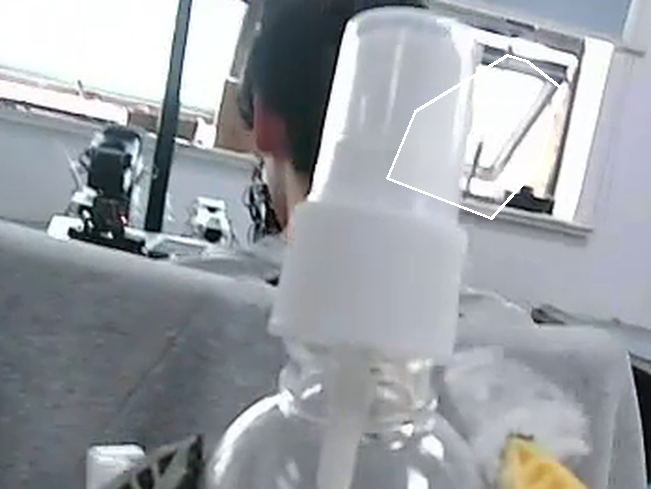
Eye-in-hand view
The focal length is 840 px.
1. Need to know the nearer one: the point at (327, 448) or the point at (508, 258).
Looks like the point at (327, 448).
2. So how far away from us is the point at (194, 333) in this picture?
The camera is 45.3 cm from the point at (194, 333).
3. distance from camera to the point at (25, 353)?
Looks like 45.5 cm.
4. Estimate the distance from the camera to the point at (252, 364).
Close to 45.7 cm.
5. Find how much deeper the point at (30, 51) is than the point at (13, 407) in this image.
It's 157.0 cm farther away.
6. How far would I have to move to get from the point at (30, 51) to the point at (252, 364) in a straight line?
I'd say 178.7 cm.
